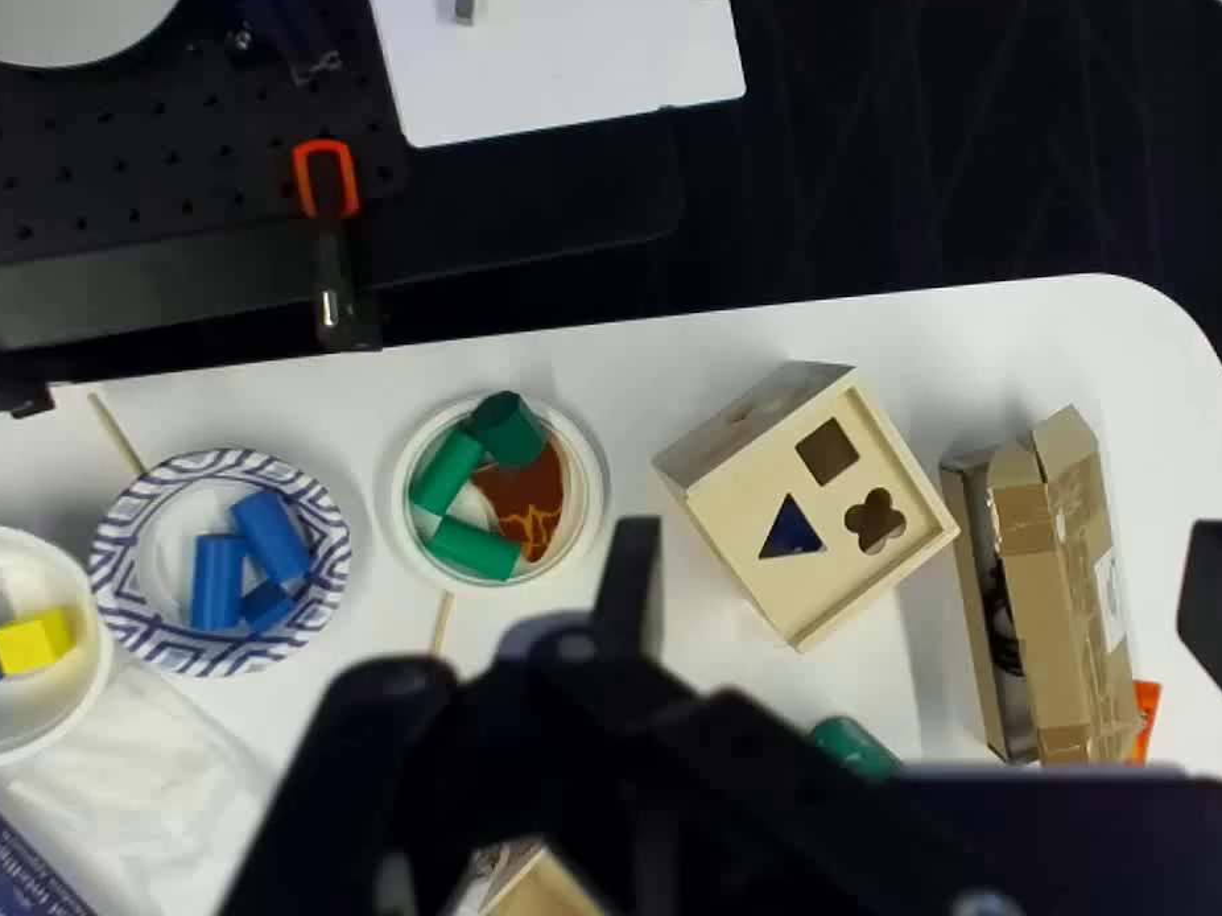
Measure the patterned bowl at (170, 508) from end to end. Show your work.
Actual size ≈ 15.1 cm
Endpoints: (219, 449), (219, 675)
Size in pixels = 675 − 449 = 226 px
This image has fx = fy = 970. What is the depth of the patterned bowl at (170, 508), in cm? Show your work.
Distance = focal length × actual size / size in pixels = 970 × 15.1 / 226 = 64.8 cm
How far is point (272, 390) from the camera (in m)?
0.678
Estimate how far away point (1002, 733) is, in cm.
82.6
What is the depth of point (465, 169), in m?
0.576
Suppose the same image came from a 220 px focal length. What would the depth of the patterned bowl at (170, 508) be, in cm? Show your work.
Distance = focal length × actual size / size in pixels = 220 × 15.1 / 226 = 14.7 cm
